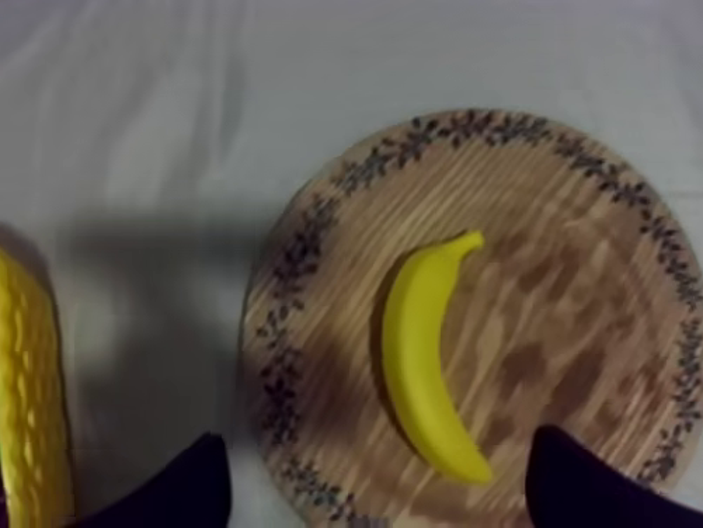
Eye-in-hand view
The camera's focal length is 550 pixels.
1. Report the depth value at the round wooden board at [571, 351]. Tell me briefly.
35.6 cm from the camera.
2. hey which is further back, the spot at pixel [2, 285] or the banana at [423, 358]
Tell me briefly.
Looks like the banana at [423, 358].
3. So how far away from us is the spot at pixel [677, 499] in this picture? Tell me briefly.
About 34.3 cm from the camera.
4. The banana at [423, 358] from the spot at pixel [496, 243], distance? Tell me briefly.
Estimated: 10.1 cm.
5. Give me the range from the camera to the spot at pixel [188, 427]. Tell me briefly.
34.3 cm from the camera.
